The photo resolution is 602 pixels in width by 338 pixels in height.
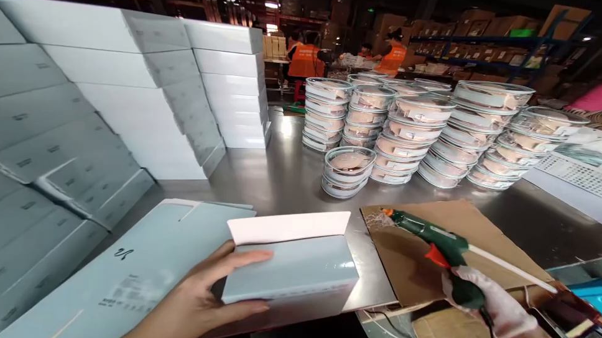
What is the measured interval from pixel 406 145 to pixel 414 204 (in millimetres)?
229

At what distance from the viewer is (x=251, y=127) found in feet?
4.464

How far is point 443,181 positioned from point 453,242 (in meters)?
0.307

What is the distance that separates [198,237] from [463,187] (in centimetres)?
78.6

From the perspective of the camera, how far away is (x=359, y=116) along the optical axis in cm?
55.9

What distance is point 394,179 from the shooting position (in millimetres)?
595

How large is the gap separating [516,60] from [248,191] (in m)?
4.233

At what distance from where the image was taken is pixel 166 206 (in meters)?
0.505

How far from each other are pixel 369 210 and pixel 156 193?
1.945ft

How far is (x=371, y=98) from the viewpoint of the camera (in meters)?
0.502

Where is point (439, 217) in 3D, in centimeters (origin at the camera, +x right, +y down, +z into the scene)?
(35.3, 16.4, 47.2)

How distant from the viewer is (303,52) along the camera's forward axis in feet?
8.866

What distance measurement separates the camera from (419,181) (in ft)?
2.069

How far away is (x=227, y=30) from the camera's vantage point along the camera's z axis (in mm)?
434

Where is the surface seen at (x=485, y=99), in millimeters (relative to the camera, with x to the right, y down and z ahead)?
(413, -207, 370)

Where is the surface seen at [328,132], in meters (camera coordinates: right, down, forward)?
(0.100, -0.175, 0.686)

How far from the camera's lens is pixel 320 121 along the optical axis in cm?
66.7
